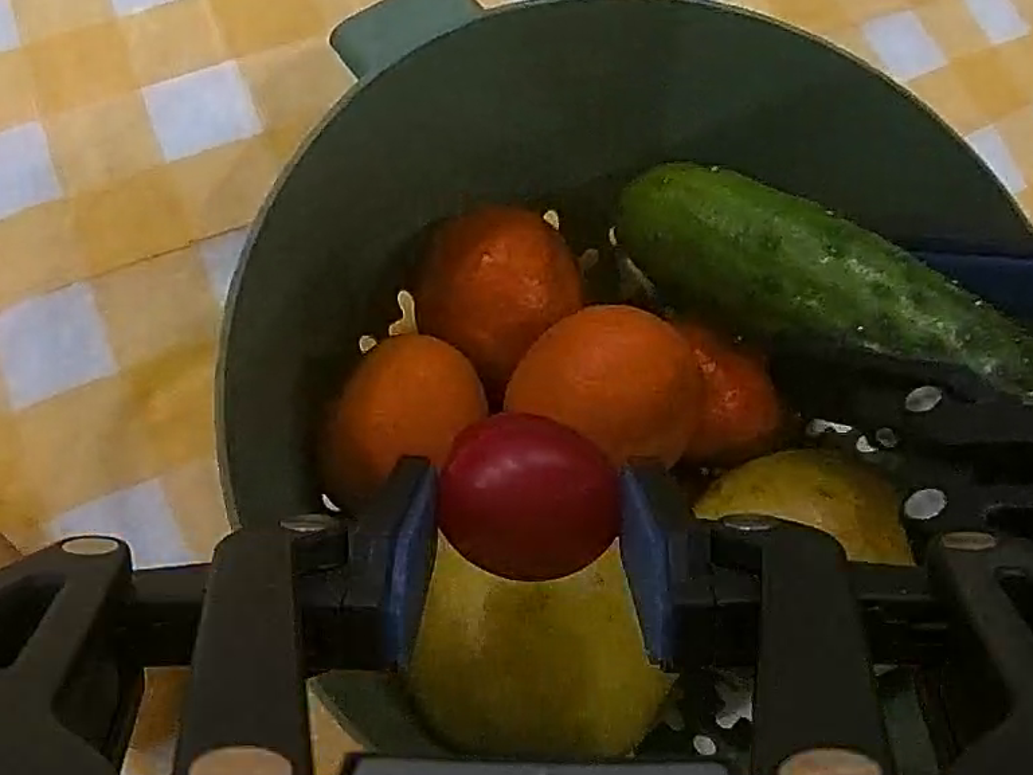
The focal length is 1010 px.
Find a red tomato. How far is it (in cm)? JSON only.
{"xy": [529, 497], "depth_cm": 14.6}
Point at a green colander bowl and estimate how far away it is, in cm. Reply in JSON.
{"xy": [536, 74], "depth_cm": 23.5}
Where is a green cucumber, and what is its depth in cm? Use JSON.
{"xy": [805, 276], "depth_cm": 22.0}
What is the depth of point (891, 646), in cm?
9.4
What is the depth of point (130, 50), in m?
0.284
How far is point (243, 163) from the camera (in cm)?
27.7
